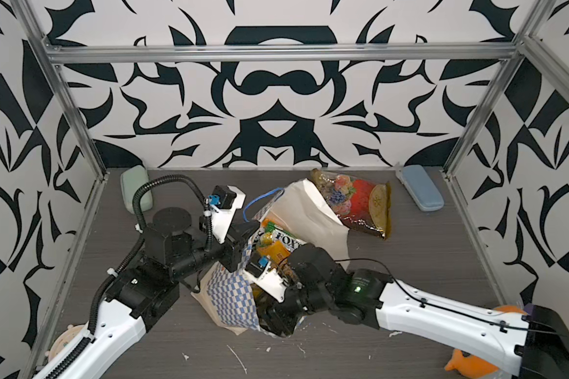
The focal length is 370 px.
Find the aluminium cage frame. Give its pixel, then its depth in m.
(513, 51), 0.938 m
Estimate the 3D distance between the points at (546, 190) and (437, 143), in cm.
38.2
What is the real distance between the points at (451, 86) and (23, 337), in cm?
129.9
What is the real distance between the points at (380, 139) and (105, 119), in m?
0.870
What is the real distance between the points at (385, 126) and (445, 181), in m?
0.294
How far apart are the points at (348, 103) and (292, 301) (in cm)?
68.4
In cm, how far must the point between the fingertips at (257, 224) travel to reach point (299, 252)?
12.4
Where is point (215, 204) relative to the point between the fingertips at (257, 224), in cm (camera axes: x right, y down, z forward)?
-6.6, -3.6, -11.4
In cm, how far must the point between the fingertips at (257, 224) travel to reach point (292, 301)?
15.6
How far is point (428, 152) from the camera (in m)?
1.227
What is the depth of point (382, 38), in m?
0.950
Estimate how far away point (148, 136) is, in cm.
118.7
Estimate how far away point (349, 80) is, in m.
1.043
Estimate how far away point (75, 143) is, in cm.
115.3
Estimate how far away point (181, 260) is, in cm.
58.3
